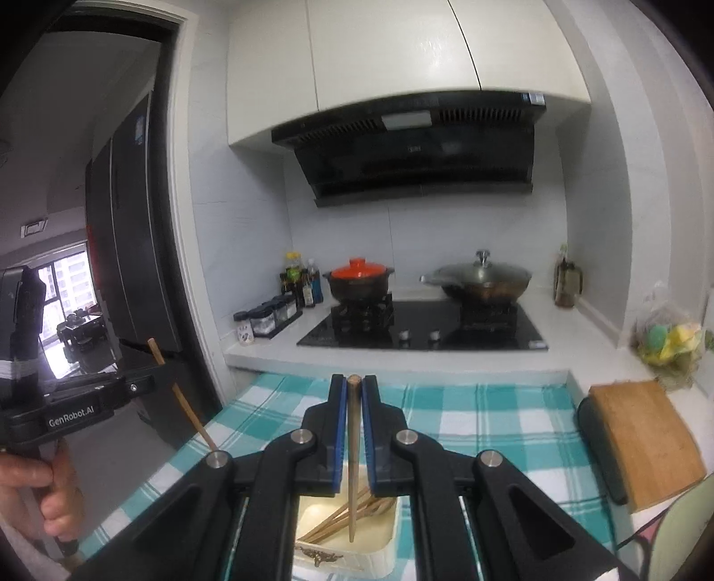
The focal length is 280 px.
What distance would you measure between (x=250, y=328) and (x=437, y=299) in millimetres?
726

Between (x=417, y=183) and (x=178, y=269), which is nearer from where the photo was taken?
(x=178, y=269)

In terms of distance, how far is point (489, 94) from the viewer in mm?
516

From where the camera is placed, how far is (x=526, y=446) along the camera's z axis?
1.282 feet

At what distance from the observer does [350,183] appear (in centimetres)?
99.1

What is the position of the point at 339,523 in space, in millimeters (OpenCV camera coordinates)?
(-16, 275, 275)

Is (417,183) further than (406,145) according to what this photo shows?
Yes

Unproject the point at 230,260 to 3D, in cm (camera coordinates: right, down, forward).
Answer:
(-42.4, -17.0, 87.8)

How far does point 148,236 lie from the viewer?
0.741 metres

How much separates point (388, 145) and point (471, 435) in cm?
89.4

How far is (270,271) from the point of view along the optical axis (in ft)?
3.610

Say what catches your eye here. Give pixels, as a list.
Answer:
- cutting board [643,443]

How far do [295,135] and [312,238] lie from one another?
1.768 ft

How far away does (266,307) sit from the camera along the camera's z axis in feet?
3.067

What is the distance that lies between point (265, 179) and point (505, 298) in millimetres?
1021

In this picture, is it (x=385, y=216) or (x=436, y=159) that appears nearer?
(x=436, y=159)

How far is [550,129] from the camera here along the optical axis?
718mm

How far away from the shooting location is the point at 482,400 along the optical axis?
1.792 feet
